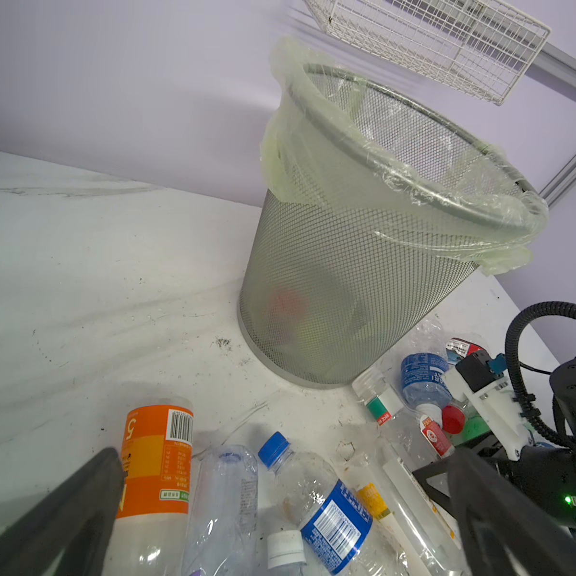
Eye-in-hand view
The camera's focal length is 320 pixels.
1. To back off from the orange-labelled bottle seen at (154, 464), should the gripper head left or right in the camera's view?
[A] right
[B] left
[A] right
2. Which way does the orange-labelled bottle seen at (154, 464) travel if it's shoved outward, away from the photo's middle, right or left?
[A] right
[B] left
[B] left
